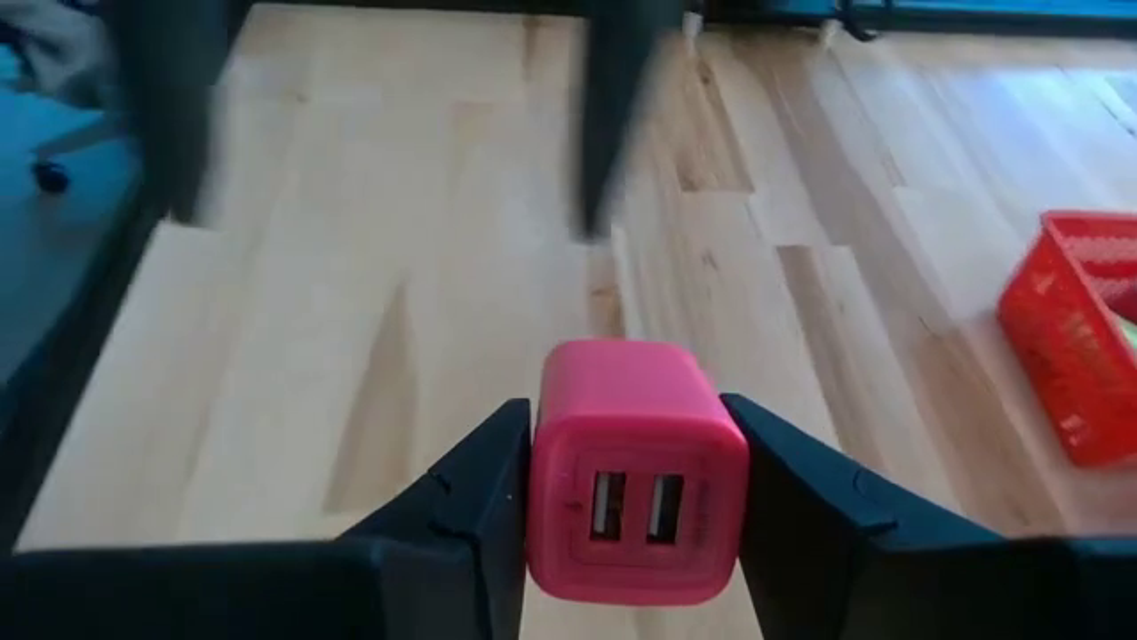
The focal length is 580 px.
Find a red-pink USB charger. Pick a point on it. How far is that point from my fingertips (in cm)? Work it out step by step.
Where the fingertips would meet: pixel (635, 416), depth ≈ 10.9 cm
Red-pink USB charger: pixel (642, 472), depth ≈ 8.2 cm
Ahead = object depth − fingertip depth = 8.2 − 10.9 = -2.7 cm
Right of the fingertips ≈ -0.2 cm
Down from the fingertips ≈ 0.3 cm
Distance = √(ahead² + right² + down²) = √((-2.7)² + (-0.2)² + 0.3²) = 2.7 cm
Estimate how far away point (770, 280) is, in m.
0.299
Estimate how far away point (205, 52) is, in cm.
10.9
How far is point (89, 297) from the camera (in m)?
0.255
